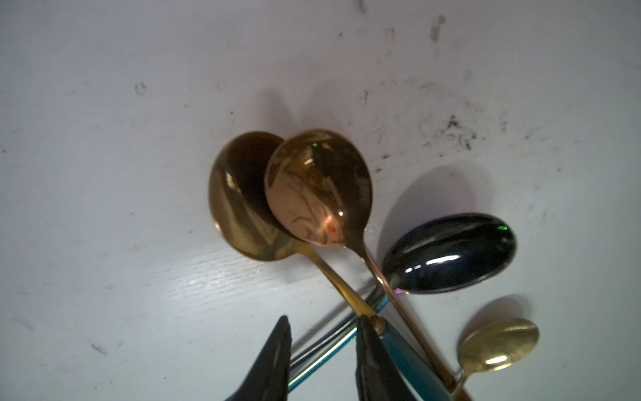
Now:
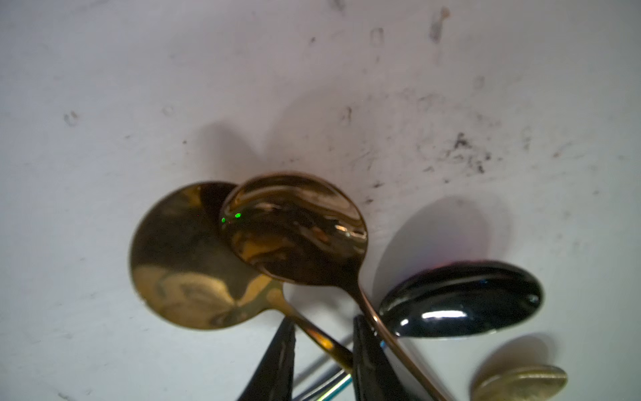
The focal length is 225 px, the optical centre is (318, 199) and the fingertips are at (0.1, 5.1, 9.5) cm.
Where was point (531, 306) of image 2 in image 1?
[506, 248]
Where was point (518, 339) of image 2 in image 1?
[498, 300]
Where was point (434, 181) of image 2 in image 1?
[431, 154]
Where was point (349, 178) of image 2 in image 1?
[363, 149]
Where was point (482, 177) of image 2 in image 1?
[469, 153]
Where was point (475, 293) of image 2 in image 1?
[461, 242]
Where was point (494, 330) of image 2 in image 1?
[477, 278]
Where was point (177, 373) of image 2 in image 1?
[202, 326]
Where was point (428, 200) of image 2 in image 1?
[425, 171]
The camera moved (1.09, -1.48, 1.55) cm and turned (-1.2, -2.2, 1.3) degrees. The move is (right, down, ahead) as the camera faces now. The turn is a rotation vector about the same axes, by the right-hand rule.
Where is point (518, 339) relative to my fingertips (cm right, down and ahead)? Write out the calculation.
Match in image 1: (498, 300)
Lens distortion: small
With the camera's turn undone = (498, 300) rotated by (1.2, 2.2, -1.3) degrees = (513, 293)
Disparity in y = 293 - 339 = -46 px
Pixels from centre = 293 - 199 = 94 px
Depth = (focal length * move down - pixels from centre * move ahead) / disparity = (225 * (-1.48) - 94 * 1.55) / (-46) = (-333 - 145.7) / (-46) = -478.7 / (-46) = 10.4 cm
Right of the camera: about 9.3 cm
Down from the camera: about 6.1 cm
From the fingertips = (right, down, depth) - fingertips = (9.3, 6.1, 10.4) - (0.1, 5.1, 9.5) = (9.2, 1.0, 0.9) cm
Between the fingers? no
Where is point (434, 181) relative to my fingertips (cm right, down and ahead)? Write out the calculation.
Match in image 1: (431, 154)
Lens distortion: small
With the camera's turn undone = (431, 154) rotated by (1.2, 2.2, -1.3) degrees = (441, 145)
Disparity in y = 145 - 181 = -36 px
Pixels from centre = 145 - 199 = -54 px
Depth = (focal length * move down - pixels from centre * move ahead) / disparity = (225 * (-1.48) - (-54) * 1.55) / (-36) = (-333 - (-83.7)) / (-36) = -249.3 / (-36) = 6.9 cm
Right of the camera = (x - centre x) * depth / focal length = (434 - 318) * 6.9 / 225 = 3.6 cm
Down from the camera = (y - centre y) * depth / focal length = (181 - 199) * 6.9 / 225 = -0.6 cm
From the fingertips = (right, down, depth) - fingertips = (3.6, -0.6, 6.9) - (0.1, 5.1, 9.5) = (3.5, -5.7, -2.6) cm
Between the fingers? no
